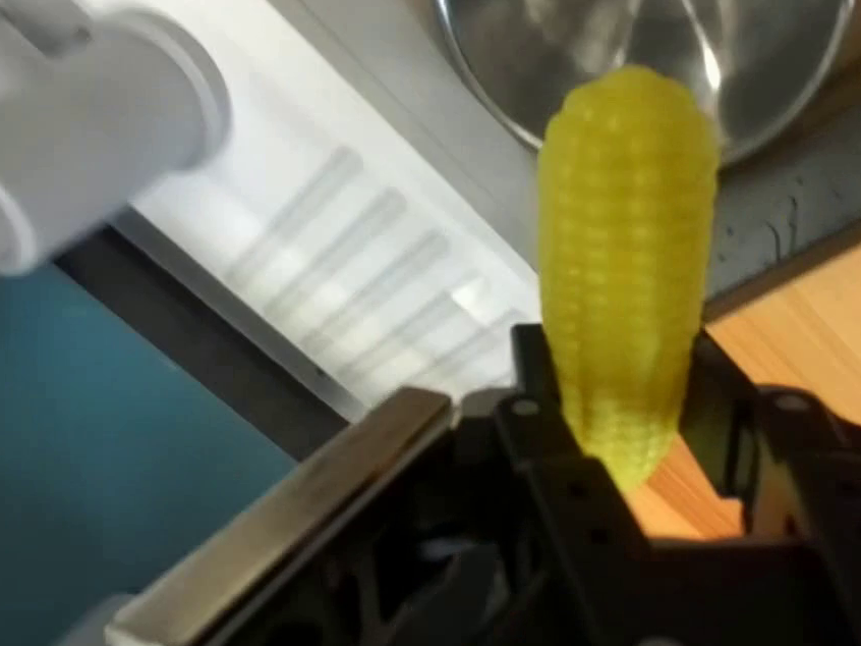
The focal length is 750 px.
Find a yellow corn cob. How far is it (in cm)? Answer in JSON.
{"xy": [631, 148], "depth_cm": 12.9}
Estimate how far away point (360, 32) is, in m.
0.22
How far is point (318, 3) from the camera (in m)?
0.22
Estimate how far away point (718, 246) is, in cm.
24.7
